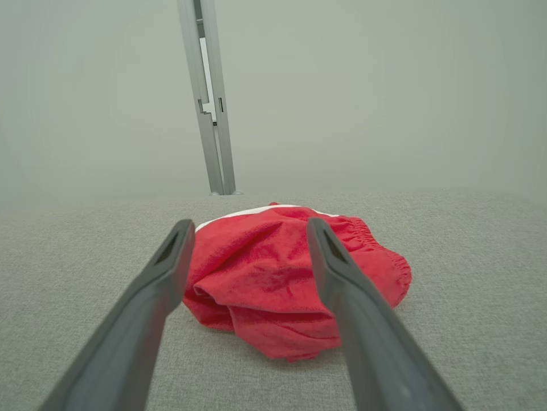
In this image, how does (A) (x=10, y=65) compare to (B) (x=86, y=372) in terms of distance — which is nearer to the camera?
(B) (x=86, y=372)

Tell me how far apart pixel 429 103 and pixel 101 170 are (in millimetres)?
896

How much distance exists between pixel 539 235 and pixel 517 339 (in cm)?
19.2

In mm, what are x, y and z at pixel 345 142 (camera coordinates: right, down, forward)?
(180, -159, 744)

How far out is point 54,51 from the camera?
644 millimetres

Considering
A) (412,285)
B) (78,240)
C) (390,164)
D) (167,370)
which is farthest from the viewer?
(390,164)

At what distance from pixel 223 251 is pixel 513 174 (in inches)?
34.25

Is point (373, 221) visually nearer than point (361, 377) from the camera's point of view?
No

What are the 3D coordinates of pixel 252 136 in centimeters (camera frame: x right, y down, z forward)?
(-5.6, -18.1, 74.2)

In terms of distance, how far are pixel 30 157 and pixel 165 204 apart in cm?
66.3

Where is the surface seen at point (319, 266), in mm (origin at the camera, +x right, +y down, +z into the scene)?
(14, 19, 92)

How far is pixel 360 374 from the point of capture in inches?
2.62

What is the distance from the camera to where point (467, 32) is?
629 mm

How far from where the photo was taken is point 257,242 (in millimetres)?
202

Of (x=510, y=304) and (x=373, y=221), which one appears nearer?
(x=510, y=304)

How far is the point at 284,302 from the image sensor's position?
0.18 m

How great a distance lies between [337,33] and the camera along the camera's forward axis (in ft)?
2.07

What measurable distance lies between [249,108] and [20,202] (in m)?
0.85

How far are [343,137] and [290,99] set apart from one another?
0.16 m

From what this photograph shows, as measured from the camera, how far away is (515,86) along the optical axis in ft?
2.22

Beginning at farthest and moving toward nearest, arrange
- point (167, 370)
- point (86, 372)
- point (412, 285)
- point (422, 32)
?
point (422, 32), point (412, 285), point (167, 370), point (86, 372)

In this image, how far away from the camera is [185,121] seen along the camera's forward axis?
724mm

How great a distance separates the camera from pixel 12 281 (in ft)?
0.97
